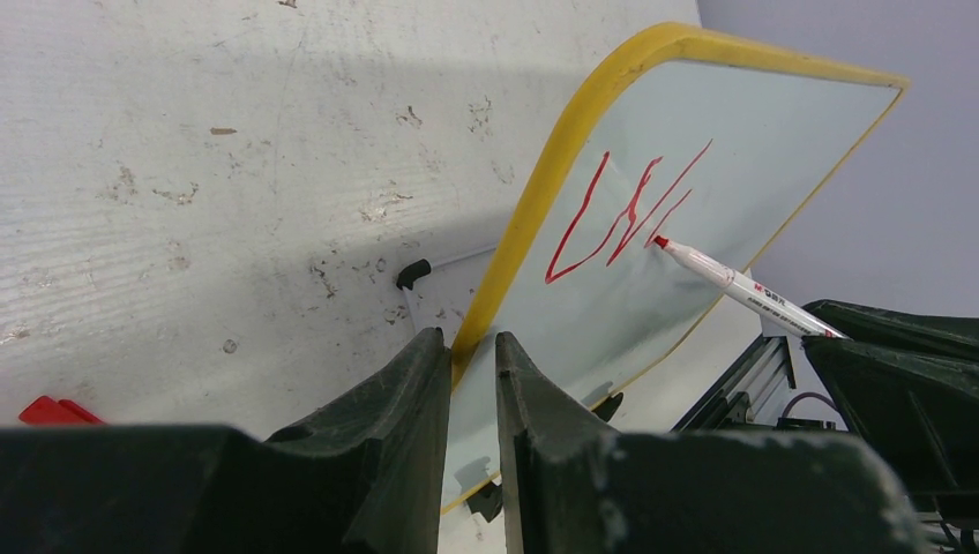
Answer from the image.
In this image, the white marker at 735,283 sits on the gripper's right.
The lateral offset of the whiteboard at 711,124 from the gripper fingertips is 7.2 cm right.
